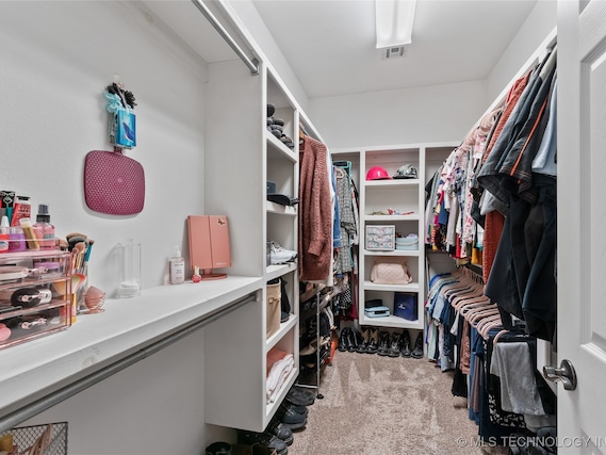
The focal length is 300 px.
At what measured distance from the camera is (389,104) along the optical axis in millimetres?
3077

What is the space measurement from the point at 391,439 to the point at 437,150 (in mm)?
2466

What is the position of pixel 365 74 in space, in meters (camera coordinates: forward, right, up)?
(2.77, 0.59, 1.43)

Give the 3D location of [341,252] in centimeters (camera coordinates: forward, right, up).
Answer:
(256, 33, -21)

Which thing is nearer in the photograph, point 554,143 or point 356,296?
point 554,143

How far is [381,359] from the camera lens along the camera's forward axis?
2.69 metres

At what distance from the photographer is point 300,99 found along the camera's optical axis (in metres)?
2.98

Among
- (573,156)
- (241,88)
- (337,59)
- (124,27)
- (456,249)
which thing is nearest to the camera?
(573,156)

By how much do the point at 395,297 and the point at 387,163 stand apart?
1.41 m

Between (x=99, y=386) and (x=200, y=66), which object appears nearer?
(x=99, y=386)

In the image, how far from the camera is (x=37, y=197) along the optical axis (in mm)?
785

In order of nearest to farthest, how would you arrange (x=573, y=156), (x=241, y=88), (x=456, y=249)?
(x=573, y=156), (x=241, y=88), (x=456, y=249)

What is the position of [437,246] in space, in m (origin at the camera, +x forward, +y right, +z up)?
(2.52, 1.15, -0.16)

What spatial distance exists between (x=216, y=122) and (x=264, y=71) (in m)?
0.32

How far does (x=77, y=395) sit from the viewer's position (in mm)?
848

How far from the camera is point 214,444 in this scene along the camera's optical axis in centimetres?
143

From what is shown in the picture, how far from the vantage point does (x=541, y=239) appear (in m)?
0.88

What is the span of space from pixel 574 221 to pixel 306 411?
177 centimetres

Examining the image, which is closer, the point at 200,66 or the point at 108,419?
the point at 108,419

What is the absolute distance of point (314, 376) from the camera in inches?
88.1

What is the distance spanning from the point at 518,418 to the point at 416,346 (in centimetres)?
141

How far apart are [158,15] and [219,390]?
5.20 feet

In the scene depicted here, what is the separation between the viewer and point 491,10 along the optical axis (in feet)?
6.52
